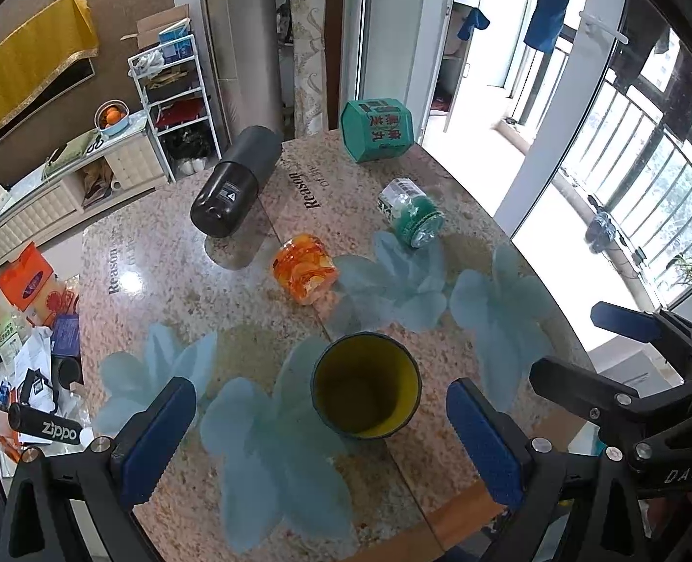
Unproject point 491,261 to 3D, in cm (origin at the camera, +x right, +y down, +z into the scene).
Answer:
(21.1, -2.9, 39.9)

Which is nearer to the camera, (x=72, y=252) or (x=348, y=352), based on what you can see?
(x=348, y=352)

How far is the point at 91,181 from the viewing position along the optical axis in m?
1.28

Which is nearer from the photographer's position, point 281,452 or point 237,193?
point 281,452

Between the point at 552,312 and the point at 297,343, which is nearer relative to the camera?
the point at 297,343

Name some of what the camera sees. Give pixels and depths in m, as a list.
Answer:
- orange jar (305,269): 0.301 m
- cup (364,388): 0.296 m
- green-capped bottle (411,210): 0.354 m
- green box (378,130): 0.418 m
- black flask (236,181): 0.356 m
- table (175,282): 0.346 m

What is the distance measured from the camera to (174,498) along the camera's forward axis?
0.21 metres

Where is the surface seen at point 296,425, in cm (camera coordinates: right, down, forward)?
(-4.8, 14.4, 27.4)

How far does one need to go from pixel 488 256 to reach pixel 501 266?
0.078ft

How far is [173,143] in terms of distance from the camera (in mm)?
1403

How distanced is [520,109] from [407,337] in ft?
8.78

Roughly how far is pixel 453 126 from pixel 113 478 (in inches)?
90.11

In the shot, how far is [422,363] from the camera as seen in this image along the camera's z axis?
1.041ft

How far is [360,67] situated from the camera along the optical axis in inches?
47.29

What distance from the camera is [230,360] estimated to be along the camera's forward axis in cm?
30.2

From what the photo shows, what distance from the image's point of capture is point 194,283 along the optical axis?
346mm

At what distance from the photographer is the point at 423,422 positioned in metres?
0.28

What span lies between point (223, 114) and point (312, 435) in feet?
5.58
